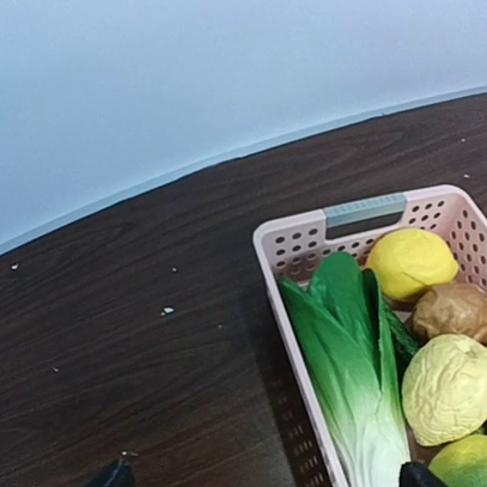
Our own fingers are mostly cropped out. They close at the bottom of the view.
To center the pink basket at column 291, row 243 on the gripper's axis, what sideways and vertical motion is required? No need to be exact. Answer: You'd move 2 centimetres right and 3 centimetres down.
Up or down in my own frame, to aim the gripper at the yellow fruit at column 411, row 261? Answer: It's down.
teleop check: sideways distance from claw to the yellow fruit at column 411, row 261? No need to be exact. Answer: Close to 12 centimetres right.
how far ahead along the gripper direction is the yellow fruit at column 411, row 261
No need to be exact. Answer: It's 25 centimetres.
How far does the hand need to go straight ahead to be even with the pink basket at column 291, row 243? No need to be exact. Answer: Estimated 26 centimetres.
